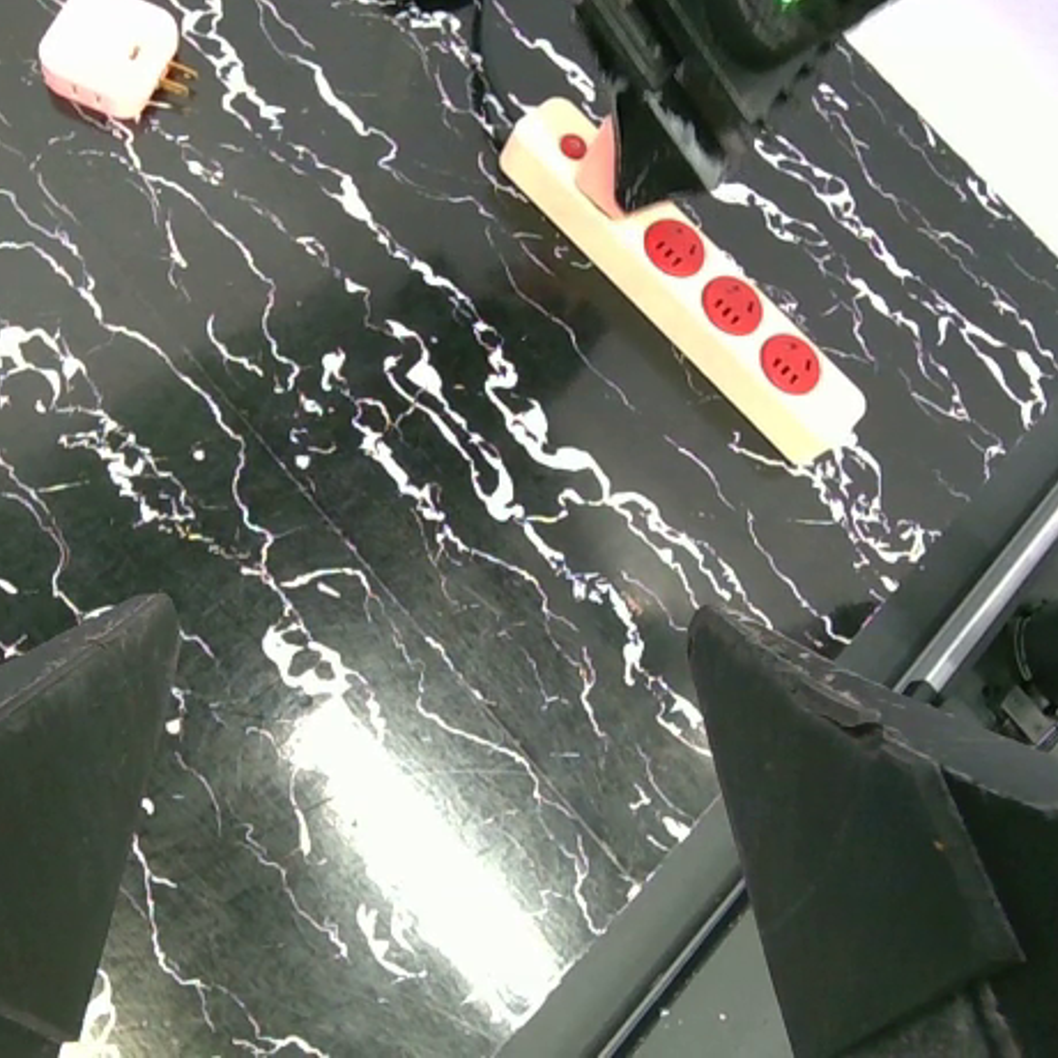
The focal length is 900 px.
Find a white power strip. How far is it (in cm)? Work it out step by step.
Location: (654, 254)
Endpoints: (523, 121), (842, 443)
Apparent size = √((842 - 523)² + (443 - 121)²) = 453 px
Physical size ≈ 24.8 cm
Depth = focal length · physical size / apparent size = 900 · 24.8 / 453 = 49.3 cm
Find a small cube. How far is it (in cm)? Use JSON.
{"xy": [106, 51], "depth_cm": 45.8}
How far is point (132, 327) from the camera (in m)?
0.44
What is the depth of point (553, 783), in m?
0.42
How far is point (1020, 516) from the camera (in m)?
0.54
